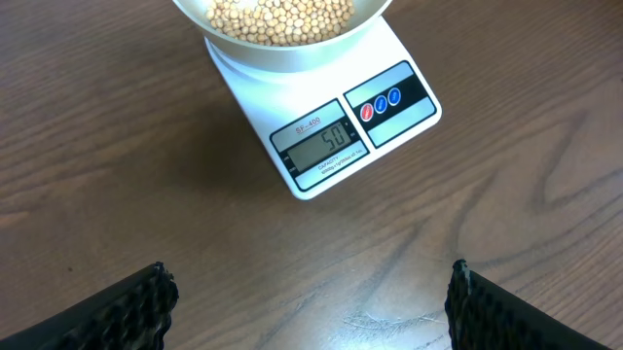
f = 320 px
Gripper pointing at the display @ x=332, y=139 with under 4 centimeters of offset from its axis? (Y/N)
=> Y
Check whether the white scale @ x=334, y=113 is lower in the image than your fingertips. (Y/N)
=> N
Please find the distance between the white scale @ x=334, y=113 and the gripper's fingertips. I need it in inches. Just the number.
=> 7.8
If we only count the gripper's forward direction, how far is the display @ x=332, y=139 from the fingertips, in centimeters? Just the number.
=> 18.4
